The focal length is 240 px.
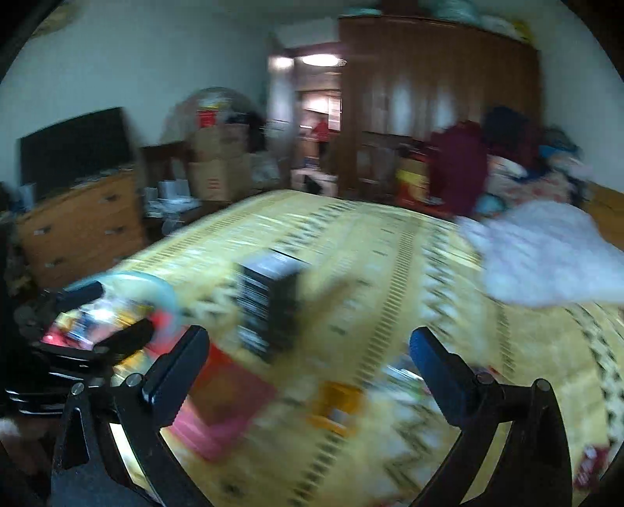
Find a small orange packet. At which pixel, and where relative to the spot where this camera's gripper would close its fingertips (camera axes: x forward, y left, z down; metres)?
(337, 404), offset (0.196, -0.039, 0.190)

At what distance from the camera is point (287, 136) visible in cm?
237.9

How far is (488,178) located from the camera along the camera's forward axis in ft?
3.837

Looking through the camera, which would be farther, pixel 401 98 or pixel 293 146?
pixel 293 146

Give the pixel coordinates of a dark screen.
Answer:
[74,144]

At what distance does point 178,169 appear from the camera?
1.555 m

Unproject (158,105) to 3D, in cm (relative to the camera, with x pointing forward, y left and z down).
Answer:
(125.0, 115.9, -116.3)

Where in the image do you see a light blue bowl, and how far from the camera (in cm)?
(132,284), 41.8 cm

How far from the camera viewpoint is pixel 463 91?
1.256 m

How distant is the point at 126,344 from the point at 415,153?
68.19 inches

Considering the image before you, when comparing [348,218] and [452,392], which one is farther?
[348,218]

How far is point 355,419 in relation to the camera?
12.02 inches

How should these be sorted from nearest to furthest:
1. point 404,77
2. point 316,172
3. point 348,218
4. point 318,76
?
point 348,218, point 404,77, point 318,76, point 316,172

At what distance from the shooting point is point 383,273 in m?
0.675

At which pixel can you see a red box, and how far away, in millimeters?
(230, 401), 281 millimeters

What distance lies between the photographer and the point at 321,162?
11.760 ft

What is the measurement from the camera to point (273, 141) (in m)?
2.139

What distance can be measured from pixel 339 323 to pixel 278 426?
26.0 centimetres

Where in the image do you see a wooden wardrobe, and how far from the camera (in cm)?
(437, 97), 139.6 cm

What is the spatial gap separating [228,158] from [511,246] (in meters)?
1.805

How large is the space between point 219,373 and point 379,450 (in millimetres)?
256

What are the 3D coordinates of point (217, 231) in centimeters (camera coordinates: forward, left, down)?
(88.4, 37.0, -11.0)

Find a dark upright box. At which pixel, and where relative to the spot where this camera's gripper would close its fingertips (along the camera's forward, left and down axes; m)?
[269,304], offset (0.225, 0.065, 0.031)
